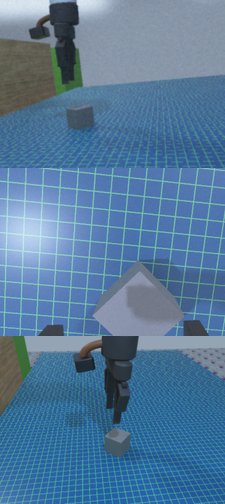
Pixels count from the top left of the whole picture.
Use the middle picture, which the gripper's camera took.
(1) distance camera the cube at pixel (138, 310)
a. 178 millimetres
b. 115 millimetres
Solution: a
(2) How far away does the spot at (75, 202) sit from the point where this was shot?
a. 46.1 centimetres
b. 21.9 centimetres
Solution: b
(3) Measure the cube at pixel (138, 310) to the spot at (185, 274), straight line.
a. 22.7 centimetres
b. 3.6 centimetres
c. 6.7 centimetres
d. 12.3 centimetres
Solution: c
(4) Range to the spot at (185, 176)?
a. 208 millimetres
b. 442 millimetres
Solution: a
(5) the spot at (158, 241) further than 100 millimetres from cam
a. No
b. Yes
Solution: b
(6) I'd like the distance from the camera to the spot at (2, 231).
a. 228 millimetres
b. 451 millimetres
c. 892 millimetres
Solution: a
